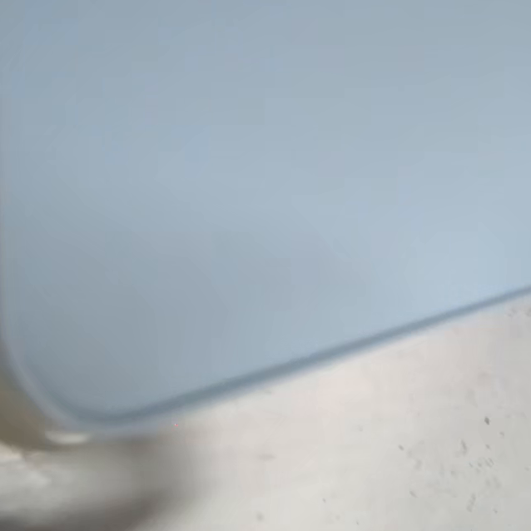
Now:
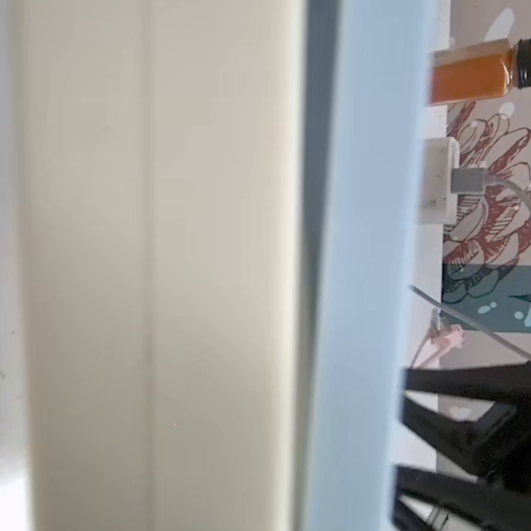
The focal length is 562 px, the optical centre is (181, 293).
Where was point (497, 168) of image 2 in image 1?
out of view
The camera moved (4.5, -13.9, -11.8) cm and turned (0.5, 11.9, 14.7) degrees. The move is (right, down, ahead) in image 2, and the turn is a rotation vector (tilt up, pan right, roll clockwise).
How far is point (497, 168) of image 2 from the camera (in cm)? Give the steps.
Same point in image 1: out of view, so can't triangulate
Estimated depth ≈ 74.7 cm
